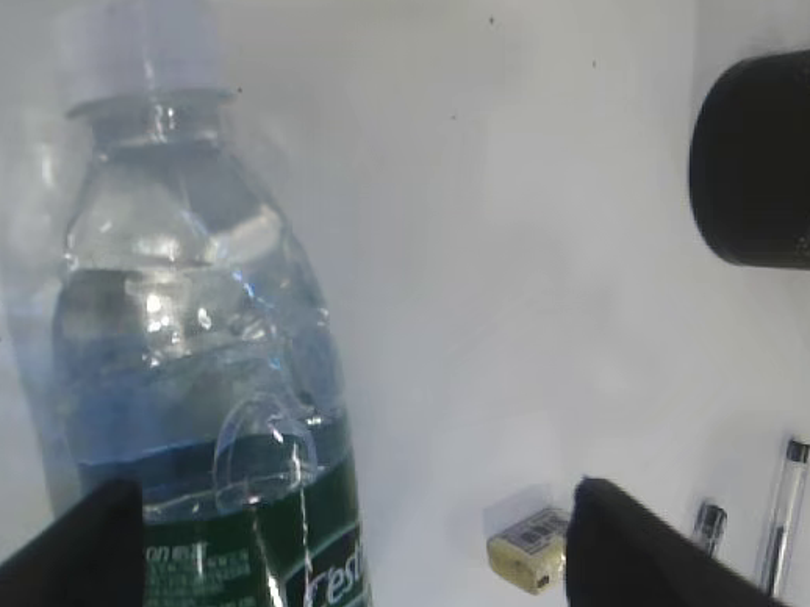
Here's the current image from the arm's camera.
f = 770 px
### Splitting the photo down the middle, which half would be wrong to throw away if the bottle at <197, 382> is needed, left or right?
left

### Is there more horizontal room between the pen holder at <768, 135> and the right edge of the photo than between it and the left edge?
no

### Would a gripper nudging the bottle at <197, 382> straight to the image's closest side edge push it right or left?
left

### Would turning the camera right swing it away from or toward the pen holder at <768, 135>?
toward

